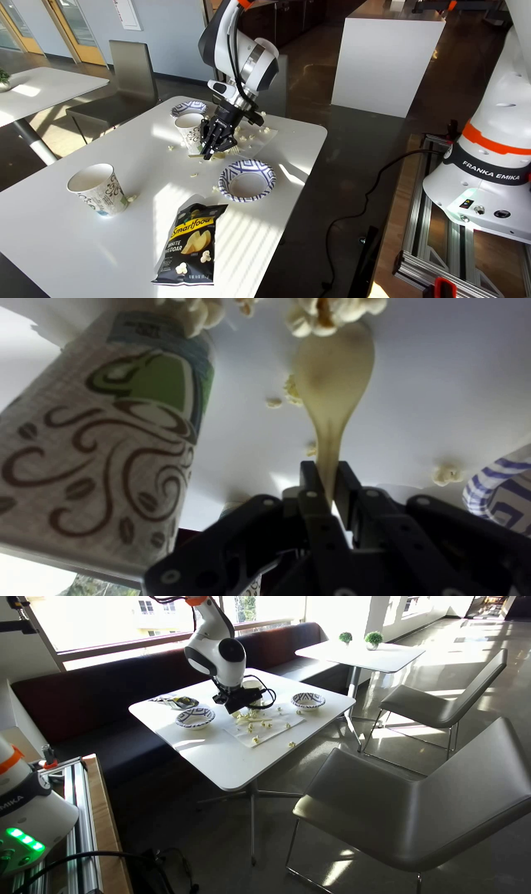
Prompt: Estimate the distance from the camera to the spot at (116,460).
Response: Approximately 9.9 centimeters.

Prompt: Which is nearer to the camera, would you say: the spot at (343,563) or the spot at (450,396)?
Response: The spot at (343,563).

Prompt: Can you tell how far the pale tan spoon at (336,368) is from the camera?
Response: Approximately 13.9 centimeters.

